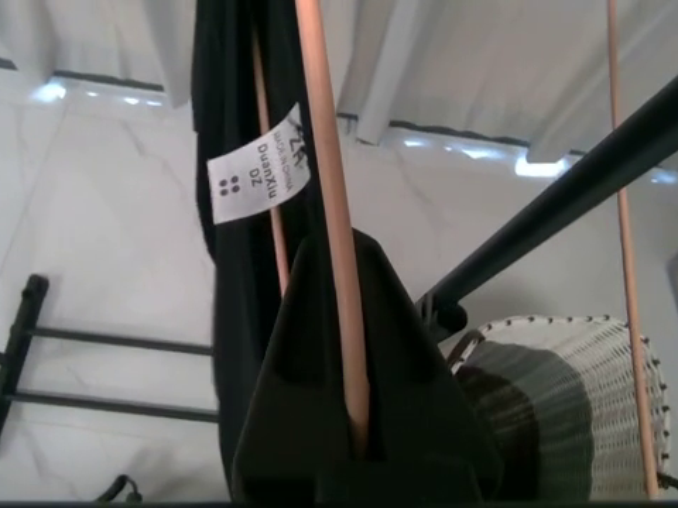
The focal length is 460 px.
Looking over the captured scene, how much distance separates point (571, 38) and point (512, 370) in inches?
28.25

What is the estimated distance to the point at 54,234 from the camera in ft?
3.488

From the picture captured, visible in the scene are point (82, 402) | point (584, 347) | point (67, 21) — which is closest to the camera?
point (584, 347)

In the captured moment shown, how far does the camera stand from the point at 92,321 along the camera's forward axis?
1.005 meters

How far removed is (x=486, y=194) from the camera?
1297mm

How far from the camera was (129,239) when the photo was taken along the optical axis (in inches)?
42.90

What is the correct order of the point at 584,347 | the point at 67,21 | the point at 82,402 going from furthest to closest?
the point at 67,21, the point at 82,402, the point at 584,347

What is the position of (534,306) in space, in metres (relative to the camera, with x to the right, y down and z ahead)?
(0.491, 0.135, 1.202)

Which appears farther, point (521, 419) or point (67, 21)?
point (67, 21)

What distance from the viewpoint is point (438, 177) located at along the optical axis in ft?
4.247

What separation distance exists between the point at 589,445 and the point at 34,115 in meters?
1.467

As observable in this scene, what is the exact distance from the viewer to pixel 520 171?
4.393 feet

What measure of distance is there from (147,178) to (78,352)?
463 mm

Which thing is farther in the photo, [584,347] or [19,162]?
[19,162]

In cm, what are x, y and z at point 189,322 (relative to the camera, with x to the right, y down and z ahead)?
(-34.8, 16.0, 104.2)

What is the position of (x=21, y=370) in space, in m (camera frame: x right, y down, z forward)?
(-0.697, 0.257, 0.942)

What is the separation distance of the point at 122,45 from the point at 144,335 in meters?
0.755

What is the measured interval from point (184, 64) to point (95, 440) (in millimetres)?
913

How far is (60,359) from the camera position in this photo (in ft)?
3.164

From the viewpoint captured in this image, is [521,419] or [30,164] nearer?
[521,419]

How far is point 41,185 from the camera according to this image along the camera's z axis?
43.41 inches

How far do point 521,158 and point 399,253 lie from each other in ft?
1.575

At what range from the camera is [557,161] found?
4.454 feet
